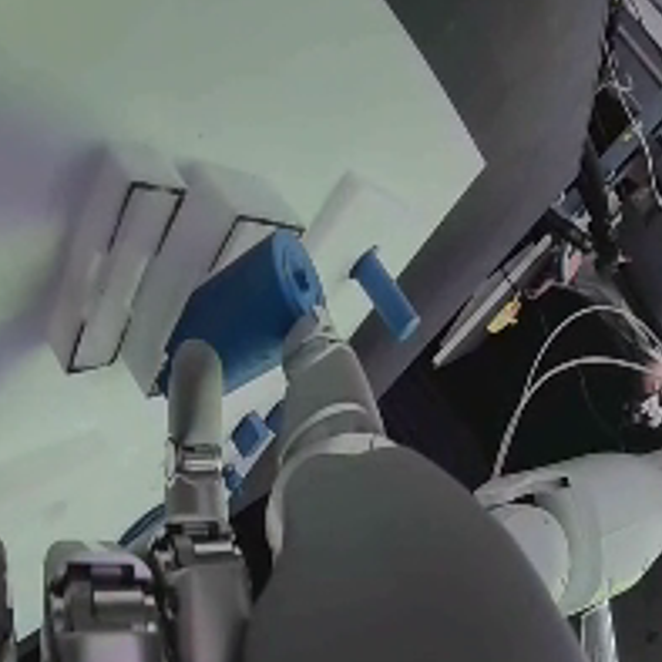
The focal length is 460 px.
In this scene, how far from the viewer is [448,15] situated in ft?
0.56

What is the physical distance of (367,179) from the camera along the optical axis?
0.21 metres

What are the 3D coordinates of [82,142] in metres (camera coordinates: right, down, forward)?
(-0.055, -0.038, 0.095)

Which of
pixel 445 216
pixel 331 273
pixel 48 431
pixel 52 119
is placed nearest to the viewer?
pixel 52 119

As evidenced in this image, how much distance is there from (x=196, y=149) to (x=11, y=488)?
128mm

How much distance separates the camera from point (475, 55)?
0.687ft

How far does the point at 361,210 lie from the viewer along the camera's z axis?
217 millimetres

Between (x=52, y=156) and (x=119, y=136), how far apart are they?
17 millimetres

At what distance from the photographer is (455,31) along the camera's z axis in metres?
0.18

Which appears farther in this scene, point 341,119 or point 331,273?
point 331,273

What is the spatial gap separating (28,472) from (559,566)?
0.36 metres

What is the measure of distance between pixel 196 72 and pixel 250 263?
0.04 m

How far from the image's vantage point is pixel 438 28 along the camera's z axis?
0.17 metres

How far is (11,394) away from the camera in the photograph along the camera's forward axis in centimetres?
12.1

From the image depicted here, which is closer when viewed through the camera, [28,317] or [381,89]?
[28,317]

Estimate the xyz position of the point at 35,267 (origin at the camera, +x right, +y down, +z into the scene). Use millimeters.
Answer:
(-75, -18, 104)

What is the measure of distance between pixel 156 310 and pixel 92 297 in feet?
0.08

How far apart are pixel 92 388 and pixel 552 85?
34.0 centimetres

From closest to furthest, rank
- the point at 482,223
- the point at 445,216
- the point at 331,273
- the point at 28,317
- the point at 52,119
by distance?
the point at 52,119, the point at 28,317, the point at 331,273, the point at 445,216, the point at 482,223

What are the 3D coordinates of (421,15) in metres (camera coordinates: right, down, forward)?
(0.035, -0.095, 0.160)

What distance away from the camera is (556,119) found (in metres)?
0.37

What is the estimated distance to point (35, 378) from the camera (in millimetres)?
127
